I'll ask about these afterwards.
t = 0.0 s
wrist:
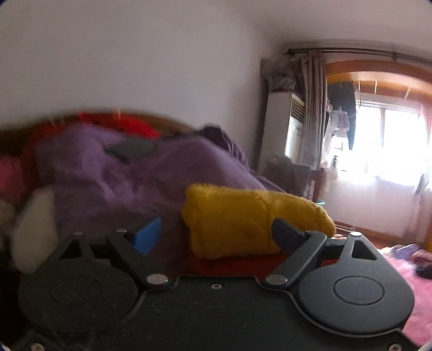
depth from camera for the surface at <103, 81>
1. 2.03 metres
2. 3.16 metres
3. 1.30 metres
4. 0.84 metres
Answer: 4
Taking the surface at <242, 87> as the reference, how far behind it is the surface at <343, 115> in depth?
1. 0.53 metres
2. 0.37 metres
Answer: 2
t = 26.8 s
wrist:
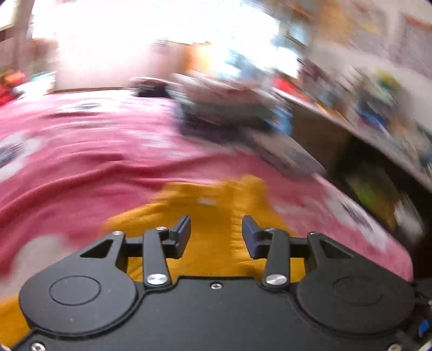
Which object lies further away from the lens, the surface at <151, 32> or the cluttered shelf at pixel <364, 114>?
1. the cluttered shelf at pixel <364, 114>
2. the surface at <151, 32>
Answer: 2
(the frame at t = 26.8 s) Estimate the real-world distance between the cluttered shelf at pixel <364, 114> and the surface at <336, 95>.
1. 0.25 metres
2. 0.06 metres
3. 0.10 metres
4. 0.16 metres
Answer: 1
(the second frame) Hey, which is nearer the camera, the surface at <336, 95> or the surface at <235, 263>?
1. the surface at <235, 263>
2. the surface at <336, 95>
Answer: 1
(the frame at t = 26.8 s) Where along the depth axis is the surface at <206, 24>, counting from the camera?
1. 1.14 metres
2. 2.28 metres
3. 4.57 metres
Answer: 2
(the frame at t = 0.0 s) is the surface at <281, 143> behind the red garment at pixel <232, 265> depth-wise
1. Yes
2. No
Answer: 1
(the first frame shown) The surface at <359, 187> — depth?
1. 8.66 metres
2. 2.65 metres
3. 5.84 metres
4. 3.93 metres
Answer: 2
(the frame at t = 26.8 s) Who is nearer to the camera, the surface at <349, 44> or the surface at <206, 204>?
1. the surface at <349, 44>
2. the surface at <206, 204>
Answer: 2
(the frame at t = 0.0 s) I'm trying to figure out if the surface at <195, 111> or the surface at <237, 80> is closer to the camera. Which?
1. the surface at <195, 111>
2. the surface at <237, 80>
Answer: 1
